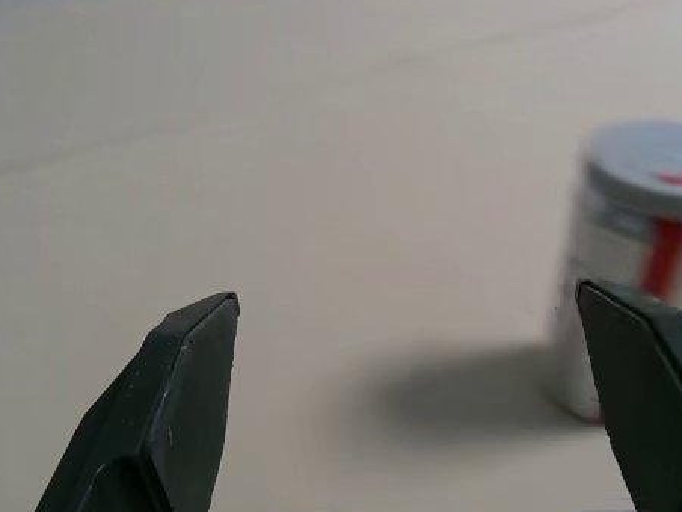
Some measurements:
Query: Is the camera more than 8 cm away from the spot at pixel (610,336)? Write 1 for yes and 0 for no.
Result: 1
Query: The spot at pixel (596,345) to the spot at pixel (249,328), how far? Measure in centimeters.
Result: Approximately 21.4 cm.
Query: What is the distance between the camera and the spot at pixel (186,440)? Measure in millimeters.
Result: Maybe 92 mm.
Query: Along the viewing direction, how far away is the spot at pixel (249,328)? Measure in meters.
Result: Roughly 0.303 m.
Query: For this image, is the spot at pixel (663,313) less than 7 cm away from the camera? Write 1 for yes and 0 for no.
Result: 0
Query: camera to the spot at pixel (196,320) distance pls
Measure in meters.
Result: It's about 0.106 m away.
